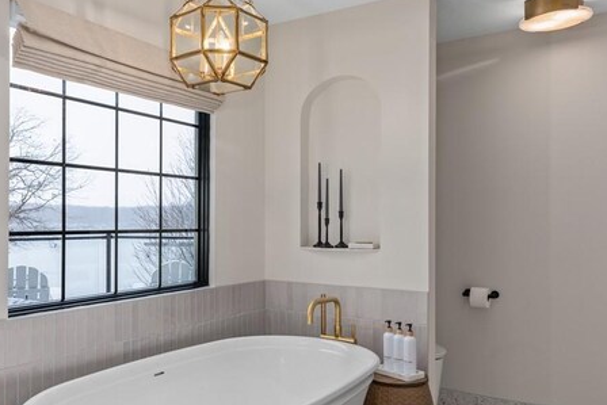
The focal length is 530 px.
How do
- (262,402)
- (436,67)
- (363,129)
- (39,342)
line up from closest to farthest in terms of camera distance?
1. (39,342)
2. (262,402)
3. (363,129)
4. (436,67)

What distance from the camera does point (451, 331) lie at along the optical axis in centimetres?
372

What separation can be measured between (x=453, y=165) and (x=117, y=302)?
2.48 meters

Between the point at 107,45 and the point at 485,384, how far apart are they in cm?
312

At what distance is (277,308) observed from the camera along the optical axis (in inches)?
133

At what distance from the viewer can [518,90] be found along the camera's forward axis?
3.59 meters

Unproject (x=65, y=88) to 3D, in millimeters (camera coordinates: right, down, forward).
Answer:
(-1063, -508, 2295)

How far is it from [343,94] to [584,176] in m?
1.56

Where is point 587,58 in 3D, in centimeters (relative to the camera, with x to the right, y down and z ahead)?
(172, -87, 339)

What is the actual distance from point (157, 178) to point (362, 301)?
4.47ft

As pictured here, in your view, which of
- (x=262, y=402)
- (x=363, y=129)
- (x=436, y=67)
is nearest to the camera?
(x=262, y=402)

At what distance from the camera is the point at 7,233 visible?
195 cm

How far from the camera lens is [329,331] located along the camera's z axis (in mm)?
3182

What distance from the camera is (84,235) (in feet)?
7.69

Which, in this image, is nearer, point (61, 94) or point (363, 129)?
point (61, 94)

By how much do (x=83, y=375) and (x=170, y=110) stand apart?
1455mm

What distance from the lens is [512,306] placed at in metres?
3.55

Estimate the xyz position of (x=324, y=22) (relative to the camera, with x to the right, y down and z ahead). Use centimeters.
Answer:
(12, -111, 330)

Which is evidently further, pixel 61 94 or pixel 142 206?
pixel 142 206

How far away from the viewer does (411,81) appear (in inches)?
119

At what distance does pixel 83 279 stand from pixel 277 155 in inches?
59.9

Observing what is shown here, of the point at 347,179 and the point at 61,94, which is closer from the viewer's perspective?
the point at 61,94

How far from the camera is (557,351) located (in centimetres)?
341
